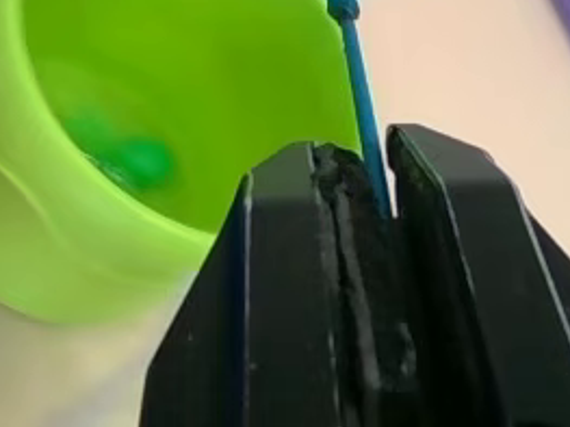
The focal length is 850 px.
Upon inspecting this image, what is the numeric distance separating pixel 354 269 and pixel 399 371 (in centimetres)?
1.0

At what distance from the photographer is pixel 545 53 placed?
50.3 centimetres

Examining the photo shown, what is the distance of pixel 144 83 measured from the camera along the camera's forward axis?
10.44 inches

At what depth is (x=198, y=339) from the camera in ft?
0.215

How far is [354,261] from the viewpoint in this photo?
7.1 cm

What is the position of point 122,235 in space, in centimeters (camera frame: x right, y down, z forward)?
(-3.5, 0.4, 18.4)

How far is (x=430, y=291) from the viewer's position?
0.069 m

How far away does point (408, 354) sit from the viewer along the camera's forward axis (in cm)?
6.5

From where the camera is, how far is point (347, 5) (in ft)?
0.508

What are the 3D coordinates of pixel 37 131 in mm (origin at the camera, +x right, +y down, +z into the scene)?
(-51, -17, 176)

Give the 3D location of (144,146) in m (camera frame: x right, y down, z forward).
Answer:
(-0.044, -0.021, 0.266)

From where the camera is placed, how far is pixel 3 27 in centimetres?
17.8

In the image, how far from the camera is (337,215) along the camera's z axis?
75 millimetres
